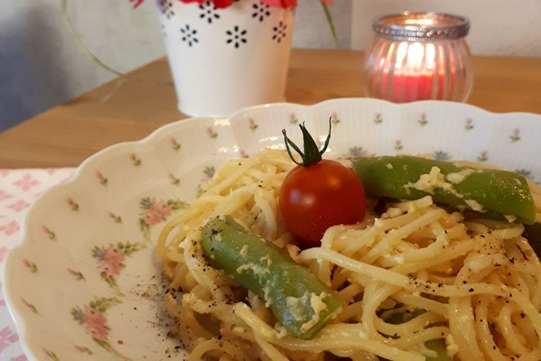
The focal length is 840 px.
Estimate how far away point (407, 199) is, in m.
0.36
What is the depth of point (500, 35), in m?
0.66
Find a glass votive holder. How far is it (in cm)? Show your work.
Location: (418, 58)
Edges: (364, 63), (469, 53)
Apparent span = sqrt((469 - 364)^2 + (63 - 53)^2) = 105 px
Physical span: about 6.5 cm
Depth = focal length * physical span / apparent span = 840 * 6.5 / 105 = 52.0 cm
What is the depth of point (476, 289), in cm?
32.5
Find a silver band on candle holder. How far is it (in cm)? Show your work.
Location: (421, 26)
Edges: (372, 26), (469, 26)
Apparent span = 469 - 372 = 97 px
Physical span: about 5.8 cm
Depth = focal length * physical span / apparent span = 840 * 5.8 / 97 = 50.2 cm
